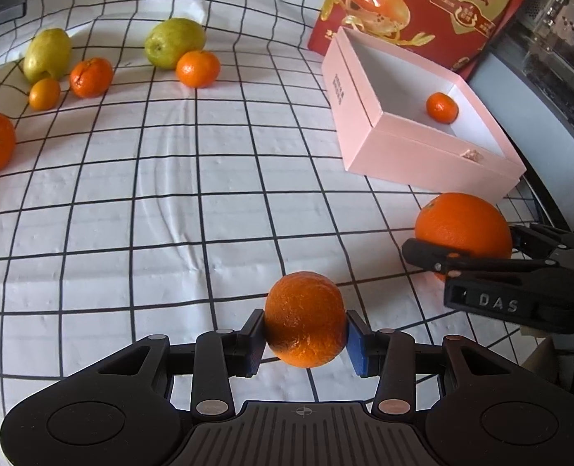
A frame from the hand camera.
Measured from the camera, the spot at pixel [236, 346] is 3.9 inches away.
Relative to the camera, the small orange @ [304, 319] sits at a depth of 4.8 inches.
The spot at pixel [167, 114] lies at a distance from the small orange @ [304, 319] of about 8.6 inches.
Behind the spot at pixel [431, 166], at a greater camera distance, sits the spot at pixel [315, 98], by 2.3 inches.
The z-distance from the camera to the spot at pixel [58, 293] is 5.7 inches.
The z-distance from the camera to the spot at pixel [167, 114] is 9.7 inches.
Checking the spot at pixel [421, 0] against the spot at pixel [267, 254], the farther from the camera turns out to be the spot at pixel [421, 0].
